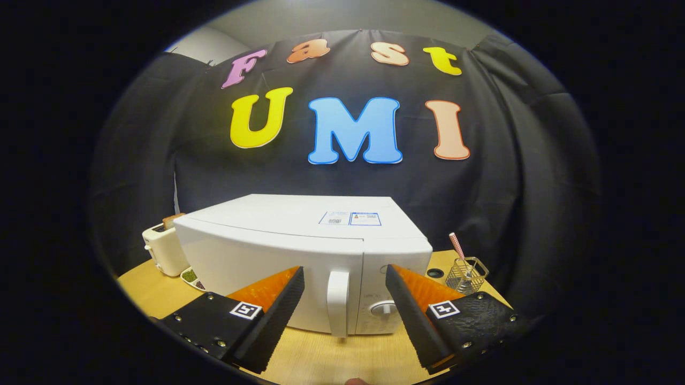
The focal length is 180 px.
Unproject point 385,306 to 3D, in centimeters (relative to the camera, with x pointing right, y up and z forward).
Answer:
(4.5, -14.6, 16.9)

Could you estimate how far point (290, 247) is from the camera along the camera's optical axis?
15.9cm

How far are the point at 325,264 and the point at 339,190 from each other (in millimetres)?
480

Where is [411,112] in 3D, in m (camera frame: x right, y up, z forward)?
(0.240, 0.376, 0.550)

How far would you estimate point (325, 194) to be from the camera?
634 mm

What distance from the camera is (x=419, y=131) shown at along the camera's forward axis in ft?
1.832

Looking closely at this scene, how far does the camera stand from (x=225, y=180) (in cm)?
64.4

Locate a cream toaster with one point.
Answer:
(163, 248)

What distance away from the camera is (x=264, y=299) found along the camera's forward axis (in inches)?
3.39

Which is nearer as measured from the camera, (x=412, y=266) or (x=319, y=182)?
(x=412, y=266)

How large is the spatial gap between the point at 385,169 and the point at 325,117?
31.1 centimetres

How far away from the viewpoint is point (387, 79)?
53.8cm

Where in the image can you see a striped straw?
(457, 246)

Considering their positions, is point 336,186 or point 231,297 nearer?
point 231,297

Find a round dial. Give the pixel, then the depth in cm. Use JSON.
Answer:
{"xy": [384, 307], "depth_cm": 16.8}

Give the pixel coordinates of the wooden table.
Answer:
(332, 358)

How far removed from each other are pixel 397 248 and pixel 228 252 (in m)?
0.194

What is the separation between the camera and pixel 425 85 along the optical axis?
1.713 feet

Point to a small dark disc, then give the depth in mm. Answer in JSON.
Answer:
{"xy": [435, 272], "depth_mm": 423}

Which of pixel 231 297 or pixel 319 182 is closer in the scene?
pixel 231 297

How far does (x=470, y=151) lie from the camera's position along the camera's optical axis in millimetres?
530

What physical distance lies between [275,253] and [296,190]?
0.503 m

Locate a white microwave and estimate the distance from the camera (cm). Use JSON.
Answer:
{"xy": [299, 240], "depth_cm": 16.7}
